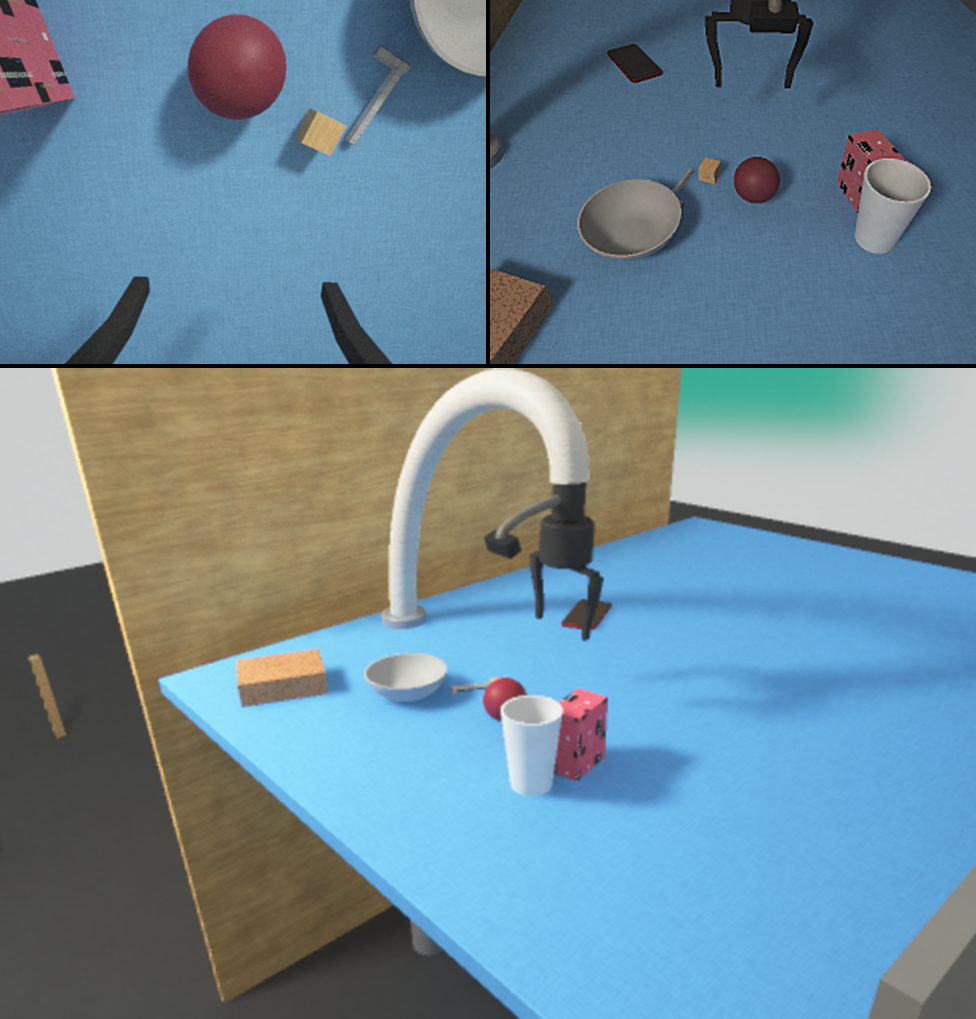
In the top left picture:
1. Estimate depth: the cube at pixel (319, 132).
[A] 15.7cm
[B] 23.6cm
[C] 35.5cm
[B] 23.6cm
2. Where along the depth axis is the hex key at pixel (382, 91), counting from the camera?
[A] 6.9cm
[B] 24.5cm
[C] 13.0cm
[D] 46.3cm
[B] 24.5cm
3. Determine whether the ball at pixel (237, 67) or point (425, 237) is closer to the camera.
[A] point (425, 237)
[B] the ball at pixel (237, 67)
[B] the ball at pixel (237, 67)
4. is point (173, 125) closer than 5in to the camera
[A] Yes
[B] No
[B] No
